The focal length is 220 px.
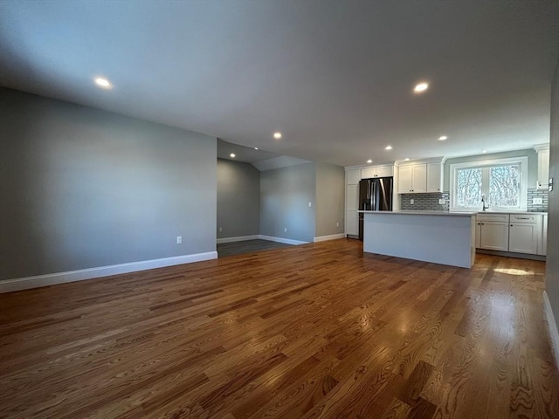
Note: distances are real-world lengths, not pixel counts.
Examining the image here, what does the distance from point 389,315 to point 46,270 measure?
13.7 ft

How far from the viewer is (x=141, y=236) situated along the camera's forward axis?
3553 millimetres

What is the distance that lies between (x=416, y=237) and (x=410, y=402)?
12.2ft

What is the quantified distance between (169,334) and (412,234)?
14.4 feet

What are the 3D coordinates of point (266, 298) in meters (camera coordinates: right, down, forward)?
(-0.14, 1.01, 2.50)

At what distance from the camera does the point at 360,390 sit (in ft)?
4.07

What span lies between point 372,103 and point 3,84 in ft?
14.3

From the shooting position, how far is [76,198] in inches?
119

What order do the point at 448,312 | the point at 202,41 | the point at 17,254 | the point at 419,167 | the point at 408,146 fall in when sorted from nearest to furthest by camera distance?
the point at 202,41, the point at 448,312, the point at 17,254, the point at 408,146, the point at 419,167

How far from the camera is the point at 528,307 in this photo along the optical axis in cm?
227

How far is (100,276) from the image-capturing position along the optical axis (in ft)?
10.5

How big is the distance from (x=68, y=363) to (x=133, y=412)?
76 cm

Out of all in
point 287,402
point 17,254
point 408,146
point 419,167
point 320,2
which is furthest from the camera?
point 419,167

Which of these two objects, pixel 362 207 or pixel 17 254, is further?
pixel 362 207

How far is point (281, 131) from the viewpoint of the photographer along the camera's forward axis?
3.93 m

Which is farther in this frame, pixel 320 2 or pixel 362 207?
pixel 362 207

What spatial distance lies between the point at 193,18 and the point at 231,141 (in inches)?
120

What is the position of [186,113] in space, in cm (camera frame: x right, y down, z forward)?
(-137, -141, 322)

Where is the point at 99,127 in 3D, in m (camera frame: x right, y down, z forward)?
(-2.61, -1.19, 3.17)

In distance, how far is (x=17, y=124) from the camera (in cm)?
268

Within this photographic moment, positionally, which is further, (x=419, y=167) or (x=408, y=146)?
(x=419, y=167)

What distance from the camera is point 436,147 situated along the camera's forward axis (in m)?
4.72

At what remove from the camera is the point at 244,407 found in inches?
44.8
